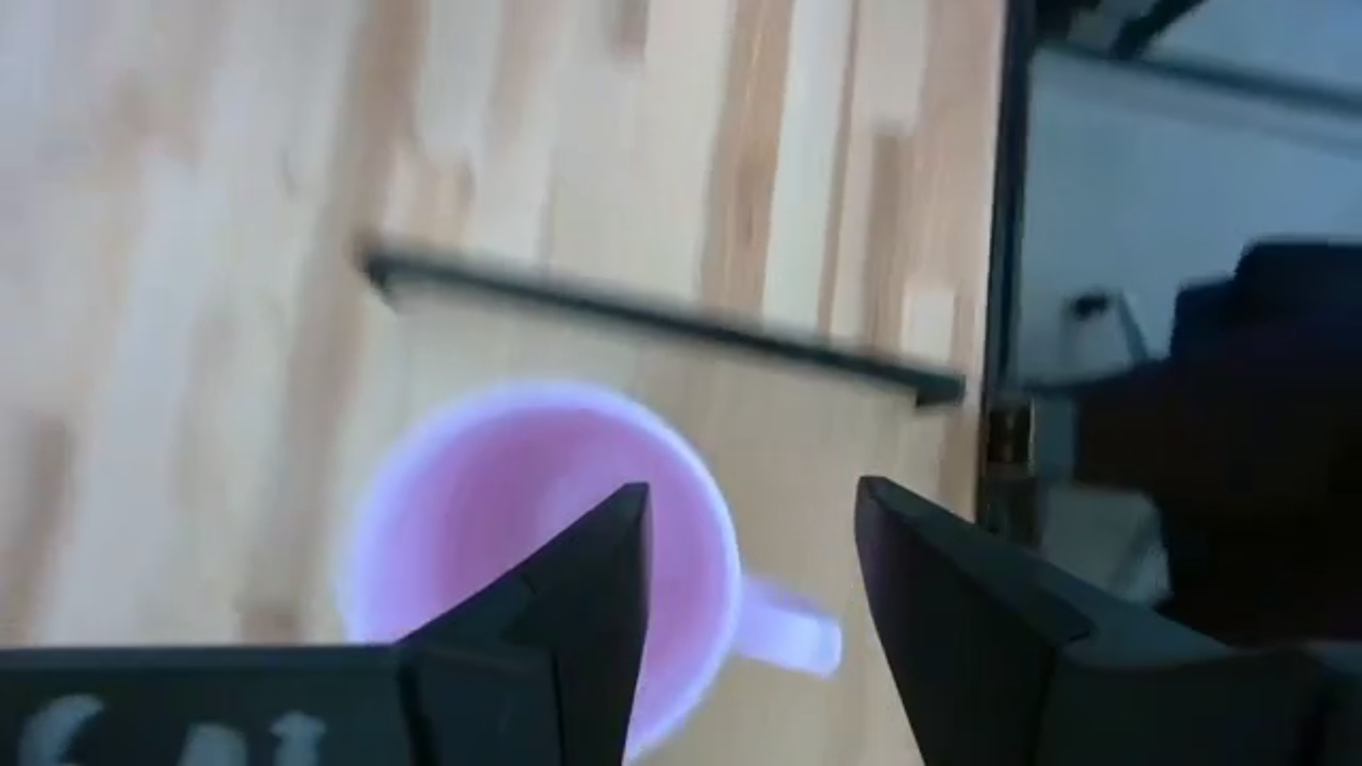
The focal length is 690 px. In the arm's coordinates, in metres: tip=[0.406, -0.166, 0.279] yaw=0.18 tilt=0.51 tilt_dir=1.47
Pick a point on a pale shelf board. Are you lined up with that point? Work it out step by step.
Pale shelf board: pixel (820, 445)
Going straight down, the gripper lands at: (632, 494)
Offset right in the picture: about 0.111 m
Offset up in the picture: about 0.028 m
Picture right, in the arm's axes = (cos(yaw), sin(yaw)) = (cos(0.18), sin(0.18)) = (0.984, 0.179)
Picture up, in the arm's axes = (-sin(yaw), cos(yaw)) = (-0.179, 0.984)
Move = offset right * picture right + offset up * picture up = 0.111 * (0.984, 0.179) + 0.028 * (-0.179, 0.984) = (0.104, 0.047) m
Goal = tip + move = (0.406, -0.166) + (0.104, 0.047) = (0.510, -0.119) m
Distance to move = sqrt(0.104^2 + 0.047^2) = 0.114 m
Lined up (within 0.02 m)? 0.114 >= 0.02, so no
